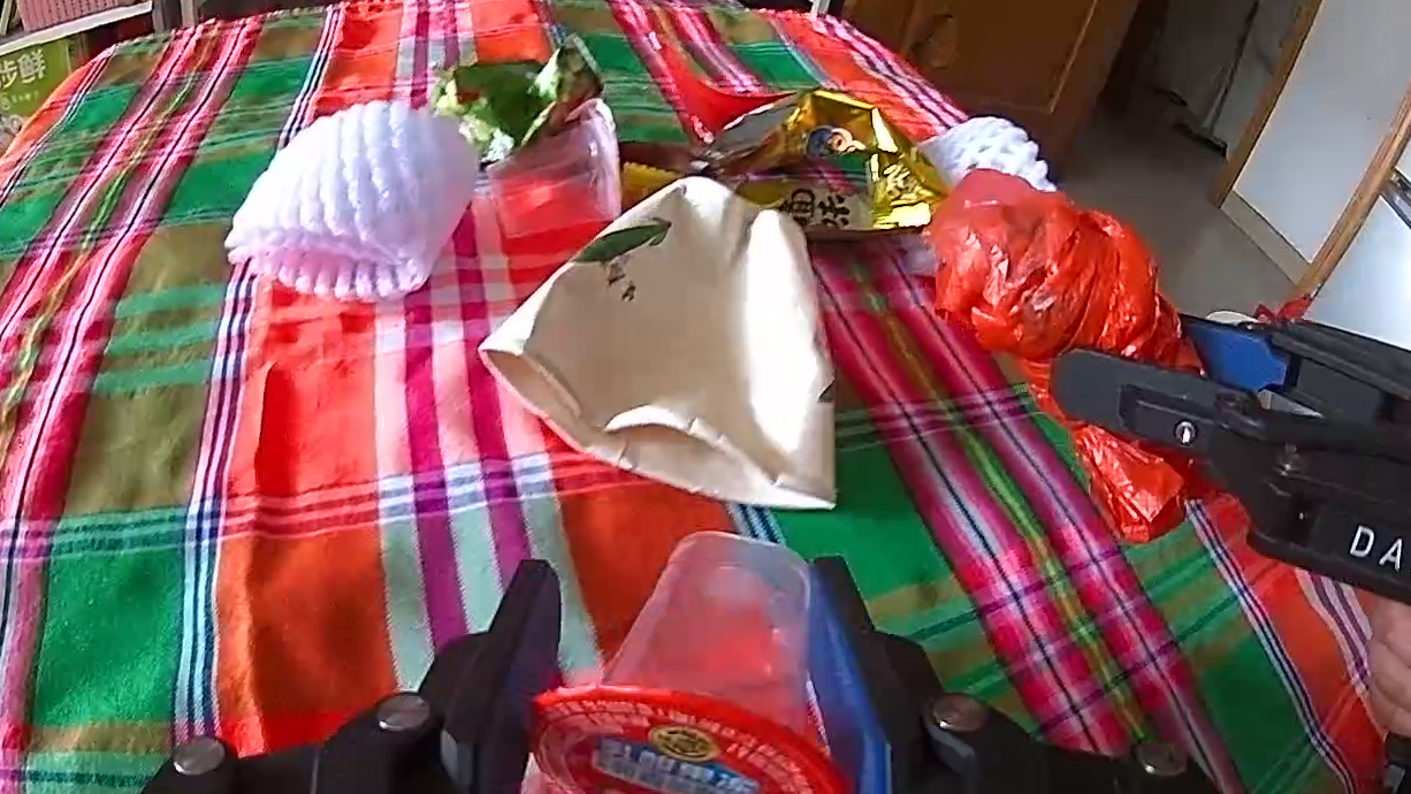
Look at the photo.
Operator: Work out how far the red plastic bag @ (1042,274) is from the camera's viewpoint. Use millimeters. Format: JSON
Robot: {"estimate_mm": 153}
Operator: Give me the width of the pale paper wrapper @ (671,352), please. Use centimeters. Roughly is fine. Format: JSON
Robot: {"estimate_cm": 9}
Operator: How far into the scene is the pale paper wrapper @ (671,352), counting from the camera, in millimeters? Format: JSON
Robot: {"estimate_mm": 183}
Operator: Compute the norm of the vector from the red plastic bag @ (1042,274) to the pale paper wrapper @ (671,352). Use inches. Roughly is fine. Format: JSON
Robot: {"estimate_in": 4}
